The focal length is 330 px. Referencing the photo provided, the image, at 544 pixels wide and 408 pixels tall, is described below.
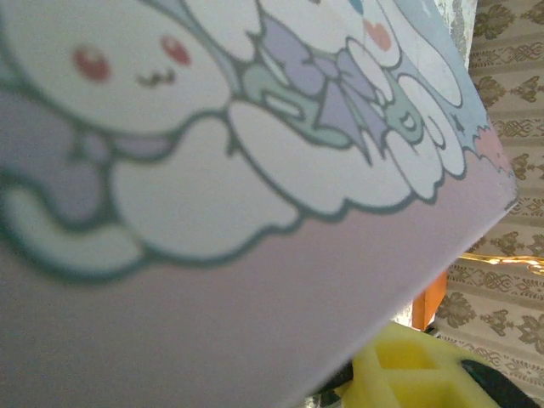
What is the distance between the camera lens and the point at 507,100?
0.612 metres

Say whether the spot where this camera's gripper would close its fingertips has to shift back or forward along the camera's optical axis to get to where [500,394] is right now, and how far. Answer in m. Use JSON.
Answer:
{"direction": "back", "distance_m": 0.040}

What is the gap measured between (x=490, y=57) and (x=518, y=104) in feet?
0.372

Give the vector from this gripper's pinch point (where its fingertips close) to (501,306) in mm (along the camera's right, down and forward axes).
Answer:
(405, 148, 493)

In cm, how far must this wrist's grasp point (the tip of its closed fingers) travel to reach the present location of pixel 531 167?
67.3

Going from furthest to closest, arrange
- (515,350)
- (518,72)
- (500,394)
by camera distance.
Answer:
(518,72) → (515,350) → (500,394)

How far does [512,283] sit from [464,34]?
0.442 meters

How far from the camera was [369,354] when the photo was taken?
0.065 meters

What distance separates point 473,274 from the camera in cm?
62.0

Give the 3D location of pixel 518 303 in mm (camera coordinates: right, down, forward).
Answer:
(427, 172, 573)

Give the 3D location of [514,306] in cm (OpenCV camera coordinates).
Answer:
(42.1, 17.9, 57.5)

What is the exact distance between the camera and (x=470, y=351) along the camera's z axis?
609mm

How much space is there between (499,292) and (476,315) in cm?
5.9

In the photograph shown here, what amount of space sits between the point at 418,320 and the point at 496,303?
219 mm

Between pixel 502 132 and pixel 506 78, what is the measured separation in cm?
10.3

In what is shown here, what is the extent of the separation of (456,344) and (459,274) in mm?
134

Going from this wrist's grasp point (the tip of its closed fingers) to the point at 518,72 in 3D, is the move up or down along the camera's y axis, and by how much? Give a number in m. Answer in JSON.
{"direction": "up", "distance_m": 0.278}

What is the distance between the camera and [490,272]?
1.981ft

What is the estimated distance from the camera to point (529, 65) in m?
0.597

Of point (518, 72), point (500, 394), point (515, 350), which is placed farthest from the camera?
point (518, 72)

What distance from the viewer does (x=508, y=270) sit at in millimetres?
587

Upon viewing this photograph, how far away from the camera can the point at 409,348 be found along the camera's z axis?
2.81 inches

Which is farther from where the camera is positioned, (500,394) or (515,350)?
(515,350)

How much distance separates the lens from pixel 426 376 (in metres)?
0.059

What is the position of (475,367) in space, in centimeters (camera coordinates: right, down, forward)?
(3.7, 3.0, 6.0)

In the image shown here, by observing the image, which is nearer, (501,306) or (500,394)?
(500,394)
